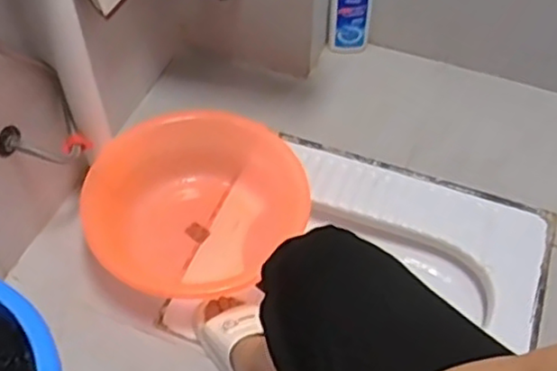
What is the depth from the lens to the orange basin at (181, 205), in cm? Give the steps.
Opposite edges: (79, 205), (310, 205)
Physical size across the view: about 36.7 cm
Size in the image = 310 - 79 = 231 px
Focal length: about 680 px
Distance from the camera = focal length * physical size / size in the image = 680 * 36.7 / 231 = 108.0 cm
